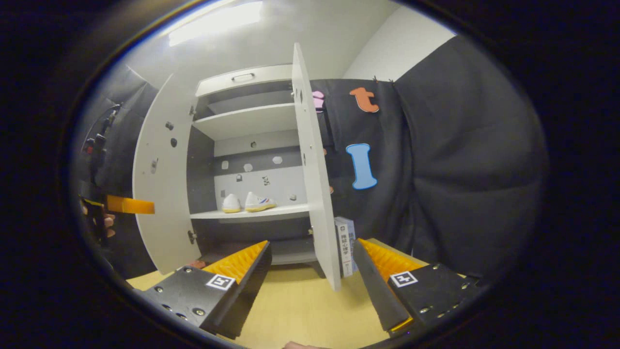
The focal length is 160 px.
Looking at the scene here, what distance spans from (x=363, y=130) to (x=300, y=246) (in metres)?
0.87

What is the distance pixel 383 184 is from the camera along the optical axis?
909 mm

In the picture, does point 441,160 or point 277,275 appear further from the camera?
point 441,160

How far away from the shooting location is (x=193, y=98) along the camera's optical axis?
0.47 meters

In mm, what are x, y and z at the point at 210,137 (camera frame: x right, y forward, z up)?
(-564, 714, 257)

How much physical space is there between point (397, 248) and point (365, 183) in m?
0.65

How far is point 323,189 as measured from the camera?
26.1cm

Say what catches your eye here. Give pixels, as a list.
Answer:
- wooden floor [300, 310]

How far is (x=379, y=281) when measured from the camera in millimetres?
69

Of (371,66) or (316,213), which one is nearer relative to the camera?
(316,213)

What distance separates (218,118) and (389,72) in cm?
153.4

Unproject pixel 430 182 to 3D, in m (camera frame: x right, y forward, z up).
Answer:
(0.786, 0.795, -0.032)

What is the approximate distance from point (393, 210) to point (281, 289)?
858 mm

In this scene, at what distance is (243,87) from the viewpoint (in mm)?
559

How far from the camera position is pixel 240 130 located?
2.353 ft

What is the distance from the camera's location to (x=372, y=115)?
0.96 meters

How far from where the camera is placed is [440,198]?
28.23 inches

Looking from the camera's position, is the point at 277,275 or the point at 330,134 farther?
the point at 330,134
